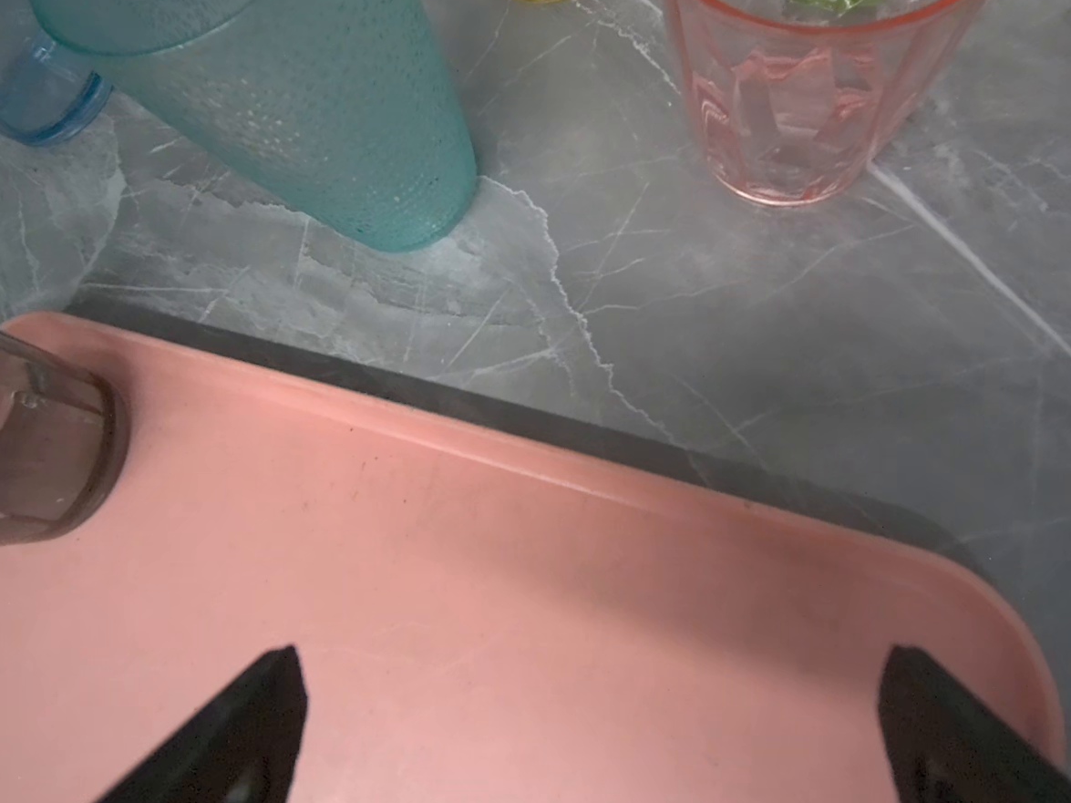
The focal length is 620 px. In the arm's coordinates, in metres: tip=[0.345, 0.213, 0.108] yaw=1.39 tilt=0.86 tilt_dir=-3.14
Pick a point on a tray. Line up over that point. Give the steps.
Tray: pixel (592, 647)
Spot straight below the gripper: (643, 637)
Gap right in the picture ~ -0.016 m
Gap up in the picture ~ -0.003 m
Picture right, in the arm's axes = (cos(yaw), sin(yaw)) = (cos(1.39), sin(1.39)) = (0.180, 0.984)
Picture up, in the arm's axes = (-sin(yaw), cos(yaw)) = (-0.984, 0.180)
Move = gap right * picture right + gap up * picture up = -0.016 * (0.180, 0.984) + (-0.003) * (-0.984, 0.180) = (0.000, -0.016) m
Goal = tip + move = (0.345, 0.213) + (0.000, -0.016) = (0.345, 0.197) m
Length of the move = sqrt(0.000**2 + (-0.016)**2) = 0.016 m
Lined up before moving (within 0.02 m)? 0.016 < 0.02, so yes
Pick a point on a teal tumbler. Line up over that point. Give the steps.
Teal tumbler: pixel (283, 58)
Spot straight below the gripper: (643, 637)
Gap right in the picture ~ -0.065 m
Gap up in the picture ~ 0.115 m
Picture right, in the arm's axes = (cos(yaw), sin(yaw)) = (cos(1.39), sin(1.39)) = (0.180, 0.984)
Picture up, in the arm's axes = (-sin(yaw), cos(yaw)) = (-0.984, 0.180)
Move = gap right * picture right + gap up * picture up = -0.065 * (0.180, 0.984) + 0.115 * (-0.984, 0.180) = (-0.125, -0.043) m
Goal = tip + move = (0.345, 0.213) + (-0.125, -0.043) = (0.220, 0.170) m
Length of the move = sqrt((-0.125)**2 + (-0.043)**2) = 0.132 m
Lined up before moving (within 0.02 m)? 0.132 >= 0.02, so no
